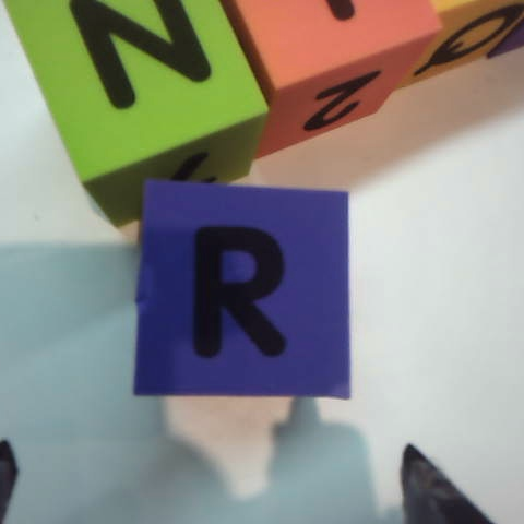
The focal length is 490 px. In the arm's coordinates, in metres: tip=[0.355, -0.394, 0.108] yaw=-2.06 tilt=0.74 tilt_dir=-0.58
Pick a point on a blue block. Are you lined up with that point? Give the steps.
Blue block: pixel (242, 284)
Going straight down, the gripper lands at: (205, 426)
Error right in the picture ≈ 0.007 m
Error up in the picture ≈ 0.036 m
Picture right, in the arm's axes = (cos(yaw), sin(yaw)) = (cos(-2.06), sin(-2.06)) = (-0.470, -0.883)
Picture up, in the arm's axes = (-sin(yaw), cos(yaw)) = (0.883, -0.470)
Move = error right · picture right + error up · picture up = 0.007 · (-0.470, -0.883) + 0.036 · (0.883, -0.470) = (0.028, -0.023) m
New position = tip + move = (0.355, -0.394) + (0.028, -0.023) = (0.383, -0.417) m
Length of the move = √(0.028² + (-0.023)²) = 0.036 m
Lined up (within 0.02 m)? 0.036 ≥ 0.02, so no
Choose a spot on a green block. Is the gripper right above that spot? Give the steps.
Green block: pixel (149, 84)
Going straight down, the gripper lands at: (205, 426)
Error right in the picture ≈ -0.018 m
Error up in the picture ≈ 0.085 m
Picture right, in the arm's axes = (cos(yaw), sin(yaw)) = (cos(-2.06), sin(-2.06)) = (-0.470, -0.883)
Picture up, in the arm's axes = (-sin(yaw), cos(yaw)) = (0.883, -0.470)
Move = error right · picture right + error up · picture up = -0.018 · (-0.470, -0.883) + 0.085 · (0.883, -0.470) = (0.084, -0.024) m
New position = tip + move = (0.355, -0.394) + (0.084, -0.024) = (0.439, -0.418) m
Length of the move = √(0.084² + (-0.024)²) = 0.087 m
Lined up (within 0.02 m)? 0.087 ≥ 0.02, so no
